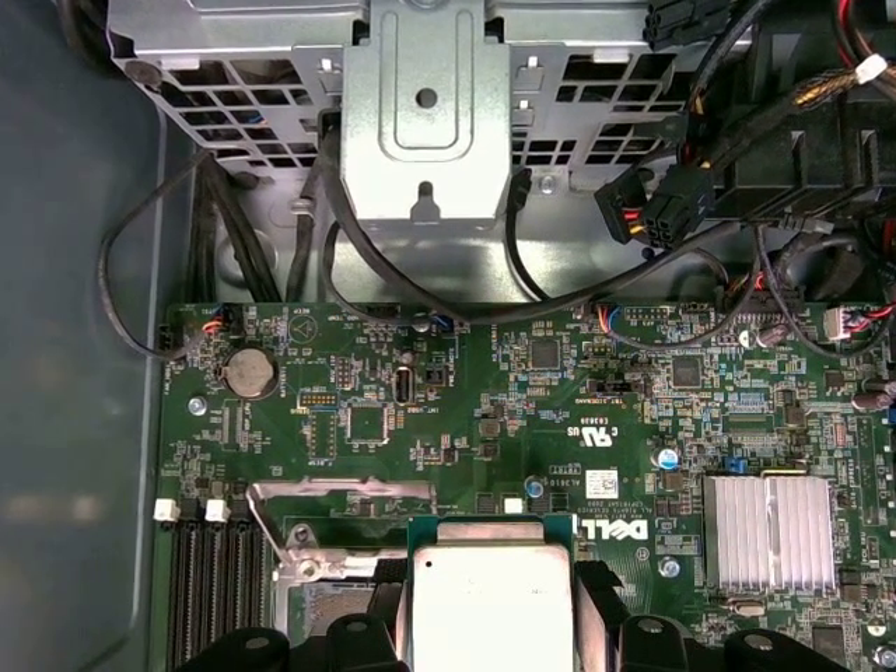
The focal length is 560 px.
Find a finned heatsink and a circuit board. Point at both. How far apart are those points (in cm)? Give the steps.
Finned heatsink: at (770, 542), depth ≈ 21.2 cm
Circuit board: at (478, 412), depth ≈ 22.9 cm
Gap across the image ≈ 12.2 cm
Depth gap = 22.9 - 21.2 = 1.7 cm
Total distance = sqrt(gap across the image^2 + depth gap^2) = sqrt(12.2^2 + 1.7^2) = 12.3 cm
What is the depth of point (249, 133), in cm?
21.6
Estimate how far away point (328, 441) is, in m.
0.230
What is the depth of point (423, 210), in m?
0.156
